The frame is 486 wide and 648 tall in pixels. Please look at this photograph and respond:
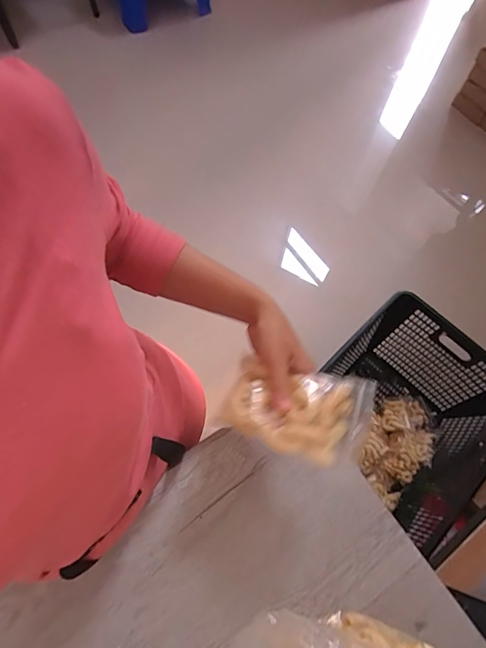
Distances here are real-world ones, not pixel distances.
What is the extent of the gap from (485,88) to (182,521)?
2313mm

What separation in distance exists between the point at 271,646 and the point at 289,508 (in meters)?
0.13

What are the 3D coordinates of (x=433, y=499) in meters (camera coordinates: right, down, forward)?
(0.529, 0.486, 1.129)

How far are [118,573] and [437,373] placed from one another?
111.8 centimetres

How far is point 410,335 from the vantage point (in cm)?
125.3

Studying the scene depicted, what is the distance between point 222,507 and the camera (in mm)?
484

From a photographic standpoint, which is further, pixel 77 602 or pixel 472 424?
pixel 472 424

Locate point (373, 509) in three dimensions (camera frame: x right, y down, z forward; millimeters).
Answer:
(155, 220, 484)

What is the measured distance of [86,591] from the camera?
426mm

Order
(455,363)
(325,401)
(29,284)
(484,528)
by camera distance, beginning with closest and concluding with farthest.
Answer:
1. (29,284)
2. (325,401)
3. (484,528)
4. (455,363)

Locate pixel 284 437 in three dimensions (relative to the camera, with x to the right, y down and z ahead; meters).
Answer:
(0.039, 0.107, 0.384)

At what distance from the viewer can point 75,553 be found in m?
0.34

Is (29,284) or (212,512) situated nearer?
(29,284)

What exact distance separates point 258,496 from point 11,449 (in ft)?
1.10

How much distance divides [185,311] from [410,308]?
2.172 ft

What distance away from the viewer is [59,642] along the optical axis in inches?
16.11

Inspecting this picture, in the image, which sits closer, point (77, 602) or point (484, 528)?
point (77, 602)

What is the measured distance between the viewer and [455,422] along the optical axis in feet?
4.15

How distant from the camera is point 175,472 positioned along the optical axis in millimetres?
492

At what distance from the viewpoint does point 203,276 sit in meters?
0.44

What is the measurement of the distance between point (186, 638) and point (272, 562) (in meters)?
0.12

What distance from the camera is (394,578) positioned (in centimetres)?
46.4

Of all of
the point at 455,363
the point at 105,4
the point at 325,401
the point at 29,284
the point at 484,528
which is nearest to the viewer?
the point at 29,284
